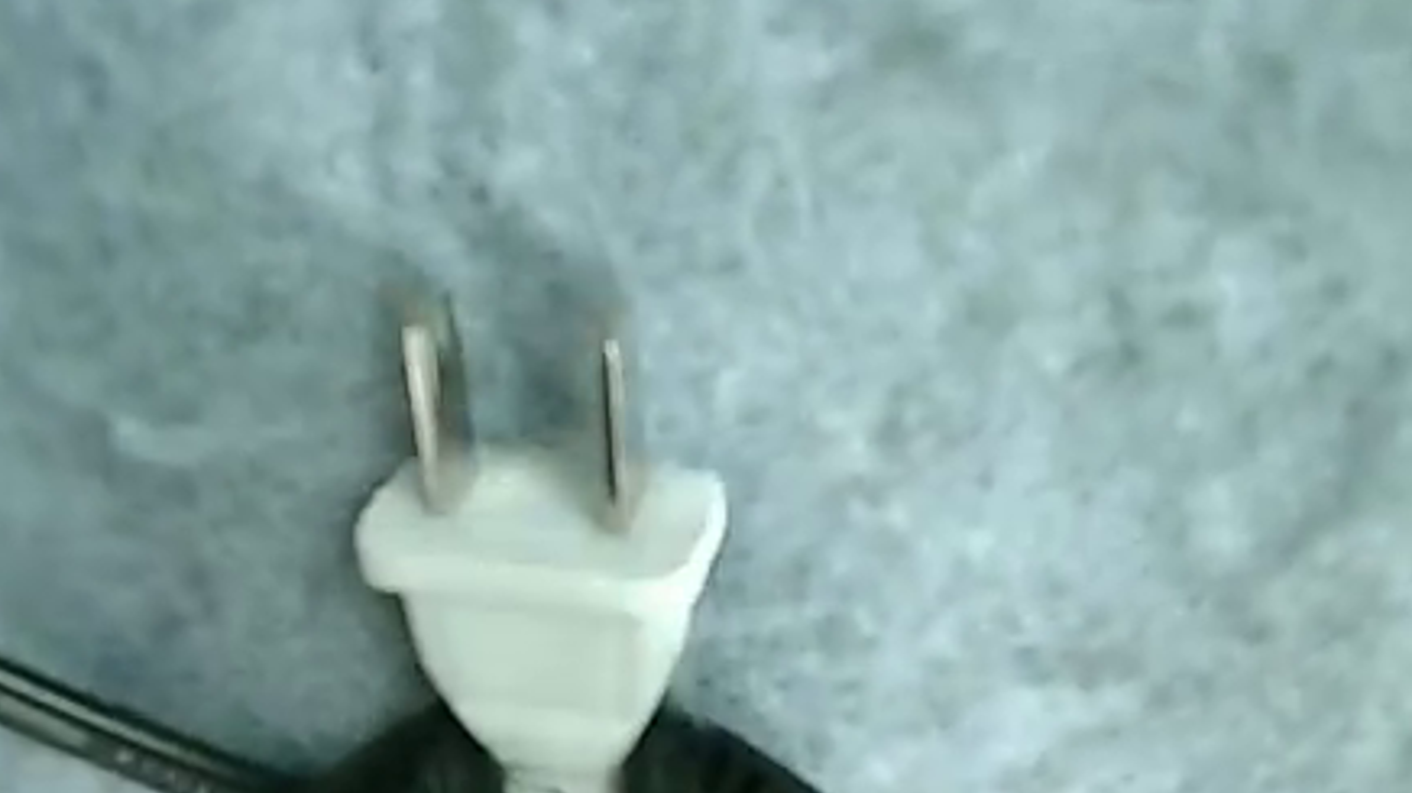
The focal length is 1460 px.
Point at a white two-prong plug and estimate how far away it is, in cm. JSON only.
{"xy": [542, 584], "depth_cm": 9.5}
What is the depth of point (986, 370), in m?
0.102
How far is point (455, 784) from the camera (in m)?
0.107
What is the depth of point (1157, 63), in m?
0.094
